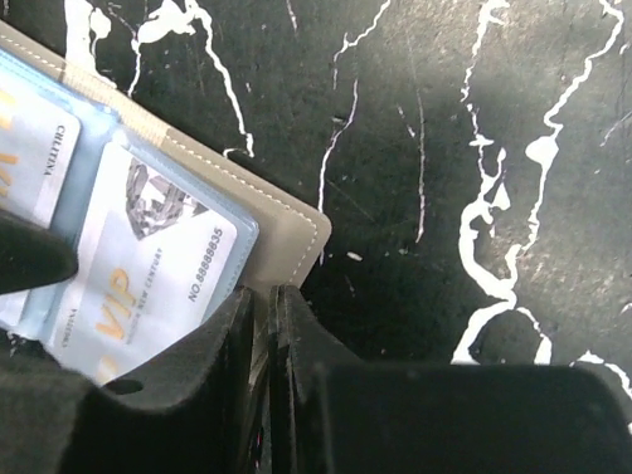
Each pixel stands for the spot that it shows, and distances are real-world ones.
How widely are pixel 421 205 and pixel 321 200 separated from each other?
0.03 m

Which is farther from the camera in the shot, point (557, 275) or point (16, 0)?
point (16, 0)

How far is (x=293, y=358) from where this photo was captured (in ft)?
0.29

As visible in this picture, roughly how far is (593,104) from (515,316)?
58 mm

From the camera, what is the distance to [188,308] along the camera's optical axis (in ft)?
0.48

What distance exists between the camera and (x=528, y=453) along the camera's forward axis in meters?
0.03

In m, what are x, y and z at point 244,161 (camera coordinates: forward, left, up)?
(0.150, 0.022, 0.023)

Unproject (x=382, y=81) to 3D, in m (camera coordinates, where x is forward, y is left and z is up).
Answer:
(0.134, -0.018, 0.042)

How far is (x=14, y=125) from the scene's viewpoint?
0.496 feet

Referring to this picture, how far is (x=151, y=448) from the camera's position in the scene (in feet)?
0.16

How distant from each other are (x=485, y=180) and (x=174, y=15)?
101 millimetres

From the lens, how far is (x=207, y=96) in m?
0.15

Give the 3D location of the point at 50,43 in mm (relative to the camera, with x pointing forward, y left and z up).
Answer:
(157, 87, 64)

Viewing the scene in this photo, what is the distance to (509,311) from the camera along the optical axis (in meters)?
0.14

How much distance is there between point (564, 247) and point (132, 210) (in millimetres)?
122

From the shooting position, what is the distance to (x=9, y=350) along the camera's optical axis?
0.648ft

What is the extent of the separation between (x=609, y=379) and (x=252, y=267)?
10.4cm

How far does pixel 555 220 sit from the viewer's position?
131mm

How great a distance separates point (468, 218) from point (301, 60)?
0.06 meters
